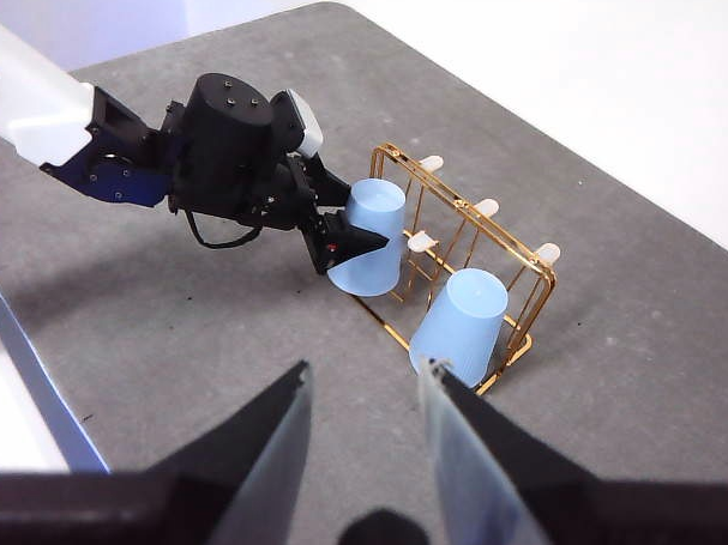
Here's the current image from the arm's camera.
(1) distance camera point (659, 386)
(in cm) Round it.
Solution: 61 cm or so.
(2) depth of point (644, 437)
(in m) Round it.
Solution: Depth: 0.57 m.
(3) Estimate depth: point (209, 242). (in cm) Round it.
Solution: Around 66 cm.
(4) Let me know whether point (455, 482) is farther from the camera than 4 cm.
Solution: Yes
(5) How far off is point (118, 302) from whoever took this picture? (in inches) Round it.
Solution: Around 24 in.
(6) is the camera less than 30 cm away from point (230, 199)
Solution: No
